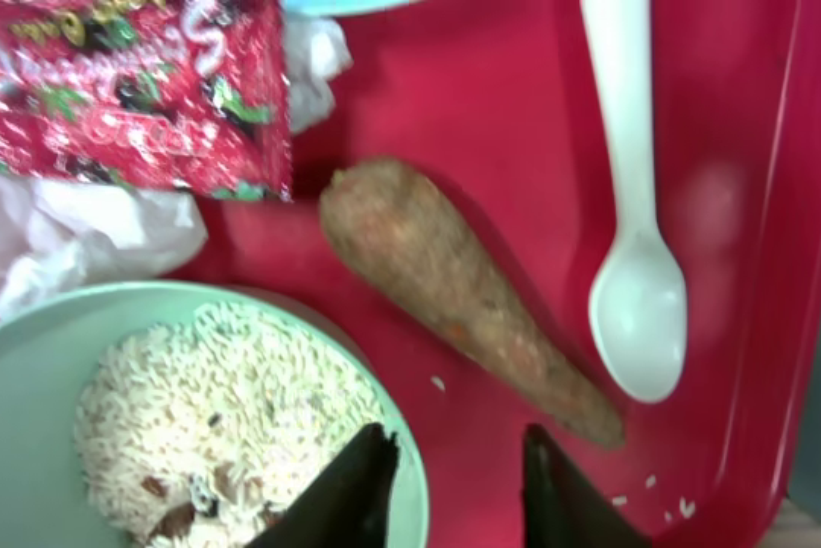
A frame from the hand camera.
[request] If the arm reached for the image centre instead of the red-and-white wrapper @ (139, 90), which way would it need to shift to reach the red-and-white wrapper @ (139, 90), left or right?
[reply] left
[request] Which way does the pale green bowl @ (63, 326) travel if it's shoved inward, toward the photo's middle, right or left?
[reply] right
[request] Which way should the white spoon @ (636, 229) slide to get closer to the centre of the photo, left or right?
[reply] left
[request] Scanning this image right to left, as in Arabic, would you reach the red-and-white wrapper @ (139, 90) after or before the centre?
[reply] after
